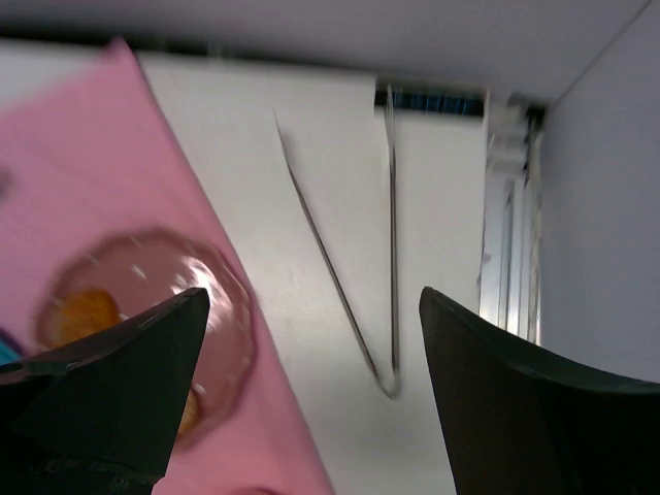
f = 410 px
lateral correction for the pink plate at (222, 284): left
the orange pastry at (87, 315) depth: 33.3 cm
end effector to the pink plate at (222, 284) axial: 12.2 cm
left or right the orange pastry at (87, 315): left
